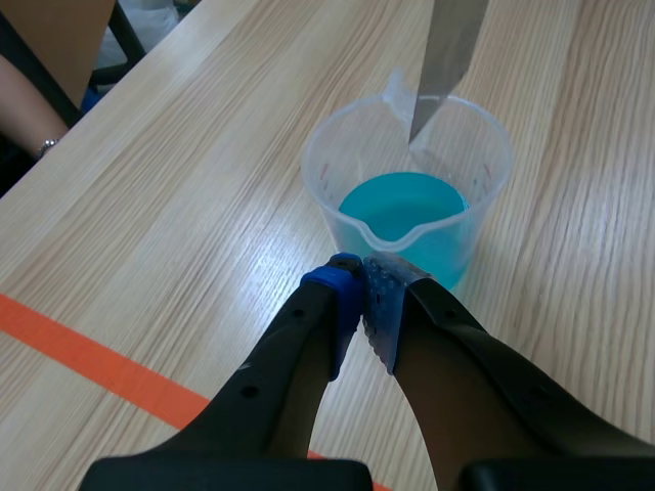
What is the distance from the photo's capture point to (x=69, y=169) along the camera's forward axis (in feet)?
1.124

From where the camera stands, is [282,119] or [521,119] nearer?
[521,119]

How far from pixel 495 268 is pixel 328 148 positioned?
0.123 m

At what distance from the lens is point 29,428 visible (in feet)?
0.750

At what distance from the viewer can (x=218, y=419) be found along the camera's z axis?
0.062 m

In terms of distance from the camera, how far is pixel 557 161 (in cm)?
27.8

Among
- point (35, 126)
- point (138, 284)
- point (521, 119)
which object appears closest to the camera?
point (138, 284)

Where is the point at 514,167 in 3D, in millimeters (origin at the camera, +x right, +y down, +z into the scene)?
(129, -61, 280)

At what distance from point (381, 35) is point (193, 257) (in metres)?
0.277

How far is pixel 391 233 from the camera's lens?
0.236 meters

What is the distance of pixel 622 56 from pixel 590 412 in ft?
1.237

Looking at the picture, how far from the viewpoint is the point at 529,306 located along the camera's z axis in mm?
226

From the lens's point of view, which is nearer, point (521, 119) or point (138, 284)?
point (138, 284)

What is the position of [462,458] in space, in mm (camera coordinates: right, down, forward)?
(27, 41, 80)

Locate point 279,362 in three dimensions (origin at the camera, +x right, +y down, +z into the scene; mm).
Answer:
(-9, 20, 75)

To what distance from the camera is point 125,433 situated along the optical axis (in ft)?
0.721

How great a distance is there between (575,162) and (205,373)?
27.9cm

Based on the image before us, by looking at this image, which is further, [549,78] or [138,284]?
[549,78]

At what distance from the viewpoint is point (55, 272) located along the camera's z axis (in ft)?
0.937

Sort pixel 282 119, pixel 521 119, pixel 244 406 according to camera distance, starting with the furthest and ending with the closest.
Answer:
pixel 282 119, pixel 521 119, pixel 244 406

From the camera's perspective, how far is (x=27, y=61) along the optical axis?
88.3cm

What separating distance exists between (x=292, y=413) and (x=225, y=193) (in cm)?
25.3

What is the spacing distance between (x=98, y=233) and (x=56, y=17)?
1048 millimetres
